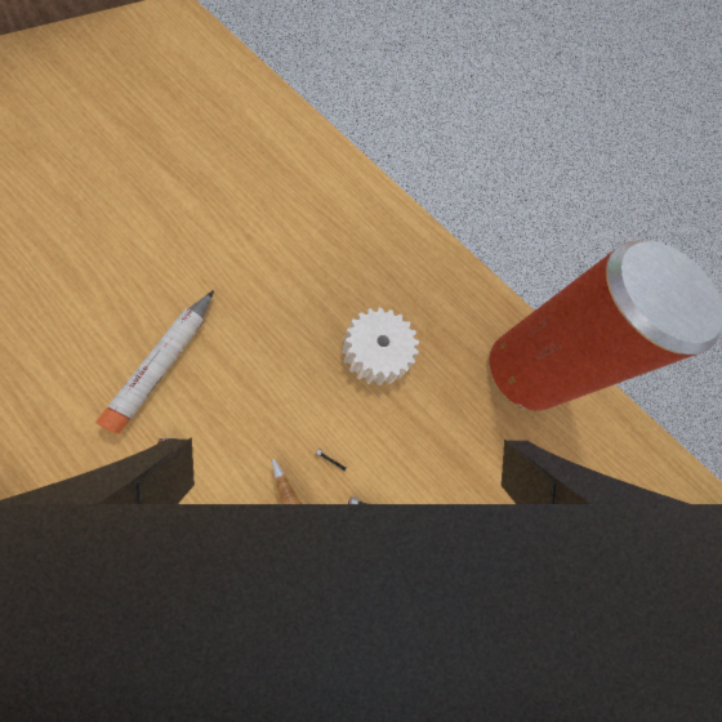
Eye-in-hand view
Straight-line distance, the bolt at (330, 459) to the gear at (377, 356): 2.9in.
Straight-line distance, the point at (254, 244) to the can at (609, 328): 9.5in.
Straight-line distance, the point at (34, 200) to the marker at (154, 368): 6.4in.
